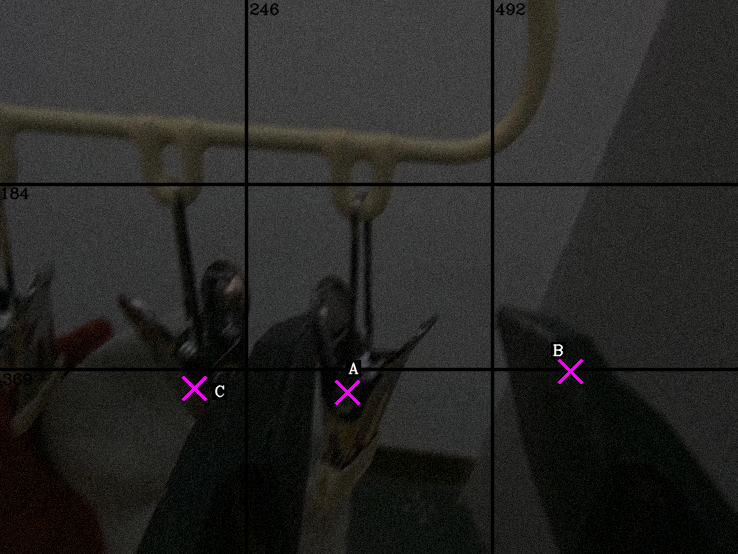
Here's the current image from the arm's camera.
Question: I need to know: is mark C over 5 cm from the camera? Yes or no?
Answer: Yes

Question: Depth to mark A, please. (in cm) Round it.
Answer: 10 cm

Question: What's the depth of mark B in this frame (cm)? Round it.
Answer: 7 cm

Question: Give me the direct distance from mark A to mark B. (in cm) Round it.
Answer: 5 cm

